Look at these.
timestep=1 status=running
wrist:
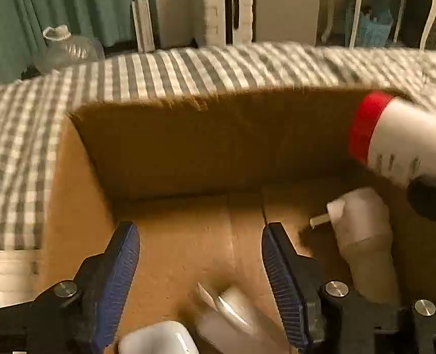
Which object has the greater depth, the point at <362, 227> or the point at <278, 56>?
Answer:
point at <278, 56>
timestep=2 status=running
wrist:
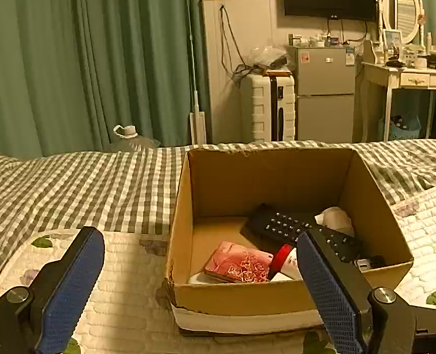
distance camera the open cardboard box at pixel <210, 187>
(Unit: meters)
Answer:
0.393
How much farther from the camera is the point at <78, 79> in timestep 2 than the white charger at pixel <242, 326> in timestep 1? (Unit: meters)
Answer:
1.787
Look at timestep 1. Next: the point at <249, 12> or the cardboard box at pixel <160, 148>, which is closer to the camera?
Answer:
cardboard box at pixel <160, 148>
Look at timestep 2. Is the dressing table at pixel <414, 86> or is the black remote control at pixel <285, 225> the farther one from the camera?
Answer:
dressing table
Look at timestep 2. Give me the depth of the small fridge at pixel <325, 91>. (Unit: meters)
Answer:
1.776
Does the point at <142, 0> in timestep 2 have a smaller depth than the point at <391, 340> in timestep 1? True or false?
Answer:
False.
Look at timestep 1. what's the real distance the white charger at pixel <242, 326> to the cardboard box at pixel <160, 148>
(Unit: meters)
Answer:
0.123
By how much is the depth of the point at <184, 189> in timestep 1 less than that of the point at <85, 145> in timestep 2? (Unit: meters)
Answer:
1.834
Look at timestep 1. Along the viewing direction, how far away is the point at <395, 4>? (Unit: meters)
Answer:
1.793
